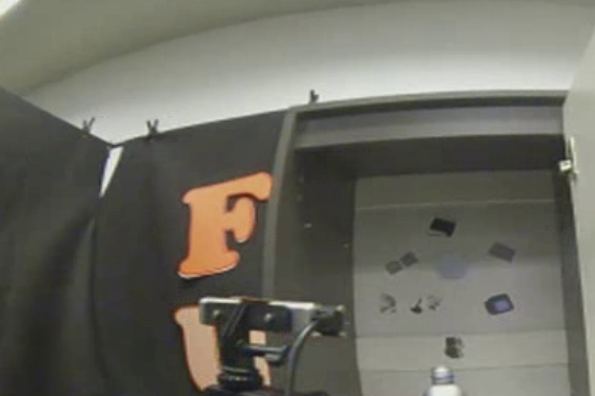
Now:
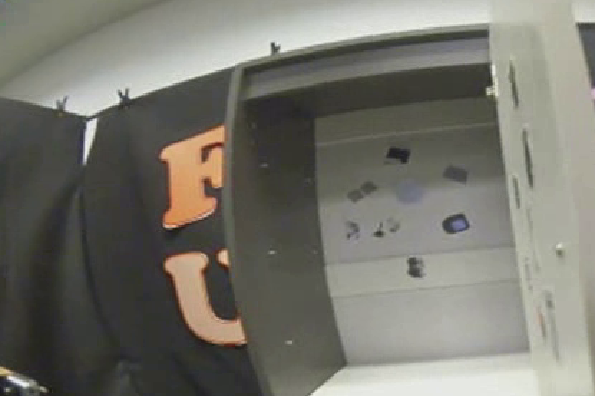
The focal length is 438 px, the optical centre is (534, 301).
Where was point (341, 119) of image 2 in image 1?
[386, 183]
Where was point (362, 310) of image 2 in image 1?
[391, 387]
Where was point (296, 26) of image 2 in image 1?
[338, 75]
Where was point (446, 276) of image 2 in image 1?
[485, 357]
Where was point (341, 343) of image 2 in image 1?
out of view
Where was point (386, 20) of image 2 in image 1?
[427, 82]
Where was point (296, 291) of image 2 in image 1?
[328, 363]
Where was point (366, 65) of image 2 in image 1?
[429, 124]
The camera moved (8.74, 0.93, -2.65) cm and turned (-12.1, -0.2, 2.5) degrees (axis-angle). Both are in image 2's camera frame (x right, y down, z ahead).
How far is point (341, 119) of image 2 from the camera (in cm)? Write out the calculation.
Same point in image 1: (386, 183)
Lens distortion: too large to triangulate
Estimated depth ≈ 76.9 cm
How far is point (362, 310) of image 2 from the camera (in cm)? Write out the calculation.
Same point in image 1: (391, 387)
Lens distortion: too large to triangulate
Estimated depth ≈ 84.2 cm
